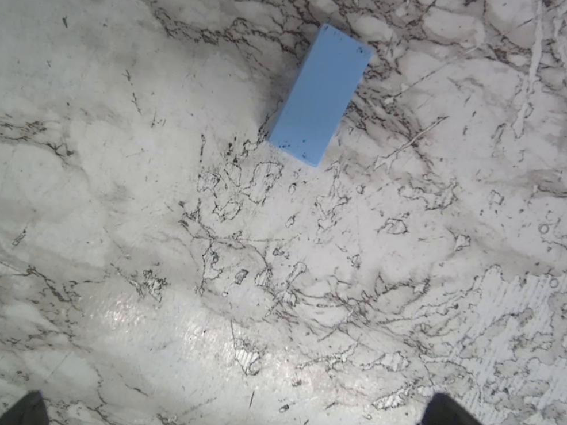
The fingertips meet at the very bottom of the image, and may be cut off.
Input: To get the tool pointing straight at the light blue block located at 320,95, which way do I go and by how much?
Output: Aligning the claw with the light blue block located at 320,95 in the gripper's frame takes 45 mm to the right and 43 mm up.
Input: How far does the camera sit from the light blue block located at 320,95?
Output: The light blue block located at 320,95 is at a depth of 193 mm.
